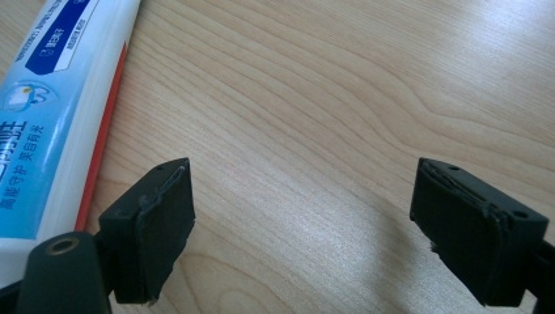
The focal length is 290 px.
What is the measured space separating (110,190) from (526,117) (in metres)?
0.194

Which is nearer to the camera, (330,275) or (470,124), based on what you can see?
(330,275)

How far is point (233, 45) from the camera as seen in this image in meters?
0.163

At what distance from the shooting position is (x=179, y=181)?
8.1cm

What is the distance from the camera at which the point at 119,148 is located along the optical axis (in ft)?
0.430

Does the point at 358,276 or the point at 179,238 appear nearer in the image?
the point at 179,238

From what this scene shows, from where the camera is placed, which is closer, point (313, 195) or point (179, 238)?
point (179, 238)

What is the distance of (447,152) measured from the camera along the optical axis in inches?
4.99

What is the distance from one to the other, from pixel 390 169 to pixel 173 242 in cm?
9.2

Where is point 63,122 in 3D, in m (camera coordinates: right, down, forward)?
(-0.077, -0.012, 0.102)

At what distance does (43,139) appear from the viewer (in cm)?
9.5

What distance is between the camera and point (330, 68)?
0.153 meters

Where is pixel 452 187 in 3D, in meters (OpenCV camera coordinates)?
(0.044, 0.008, 0.071)

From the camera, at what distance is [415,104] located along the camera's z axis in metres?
0.140

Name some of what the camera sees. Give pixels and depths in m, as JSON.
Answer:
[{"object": "tube", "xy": [51, 111], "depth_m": 0.101}]

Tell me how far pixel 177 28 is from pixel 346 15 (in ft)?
0.339

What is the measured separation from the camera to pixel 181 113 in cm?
14.0

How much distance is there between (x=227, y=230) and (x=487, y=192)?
85 mm
